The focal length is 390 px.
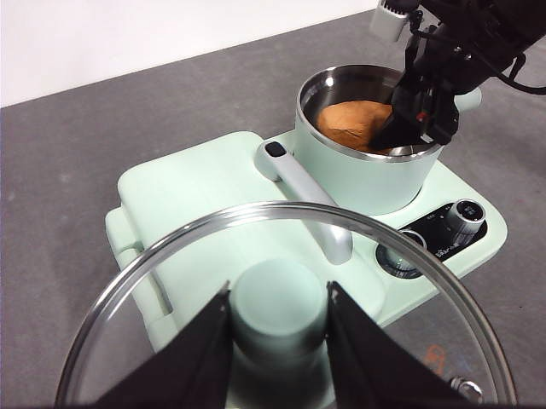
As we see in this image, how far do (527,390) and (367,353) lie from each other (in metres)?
0.380

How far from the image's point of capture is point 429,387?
69 millimetres

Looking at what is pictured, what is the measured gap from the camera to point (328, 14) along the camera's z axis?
81.1 cm

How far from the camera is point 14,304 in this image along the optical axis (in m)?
0.390

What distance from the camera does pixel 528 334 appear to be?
0.395 meters

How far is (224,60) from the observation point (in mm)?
703

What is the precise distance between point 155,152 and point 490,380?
494 mm

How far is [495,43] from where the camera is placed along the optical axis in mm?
297

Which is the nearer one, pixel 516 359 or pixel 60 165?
pixel 516 359

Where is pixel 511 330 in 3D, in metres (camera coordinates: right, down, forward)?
(0.237, 0.128, 0.398)

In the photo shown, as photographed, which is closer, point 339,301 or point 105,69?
point 339,301

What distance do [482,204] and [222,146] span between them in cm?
29.2

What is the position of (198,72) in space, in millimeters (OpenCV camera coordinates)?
(-141, -231, 674)

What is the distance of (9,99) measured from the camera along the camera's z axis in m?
0.588

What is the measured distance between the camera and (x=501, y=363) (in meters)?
0.134

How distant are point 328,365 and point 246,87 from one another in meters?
0.594

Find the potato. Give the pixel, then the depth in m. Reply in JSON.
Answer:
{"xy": [354, 122], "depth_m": 0.398}

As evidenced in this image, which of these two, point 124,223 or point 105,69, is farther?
point 105,69
